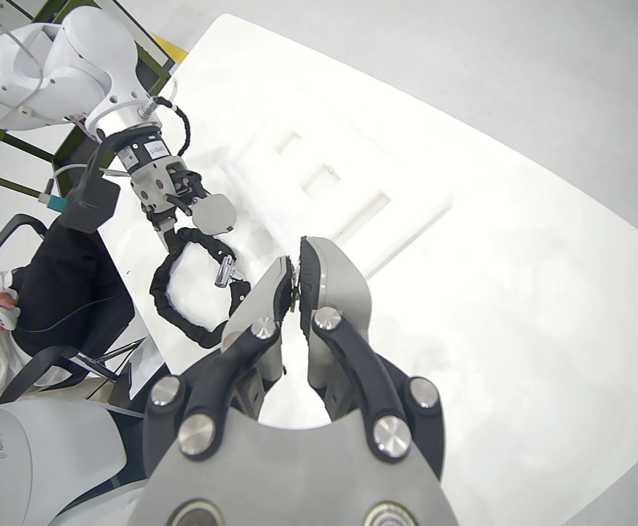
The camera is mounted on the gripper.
Checking: how far is the spot at pixel <404, 66> from the spot at pixel <461, 397>, in mm?
Answer:
1276
Estimate depth: the spot at pixel <282, 44>. Answer in mm.
Answer:
466
Check whether the distance from the camera to the spot at pixel <461, 397> is below 500 mm. (yes/no)
Answer:
yes
Say the depth of the spot at pixel <223, 370>. Answer in mm.
Answer:
72
Which is further into the scene, the spot at pixel <179, 289> or the spot at pixel <404, 66>?
Answer:
spot at pixel <404, 66>
please estimate depth for the spot at pixel <314, 146>
Answer in mm.
Answer:
382
Tell me how far into the scene the spot at pixel <388, 259> sits, measured from the camera. Answer in mm.
Answer:
347
Measure the straight-line distance from the spot at pixel <314, 146> to the spot at pixel <282, 44>. Answer in mm.
Answer:
268
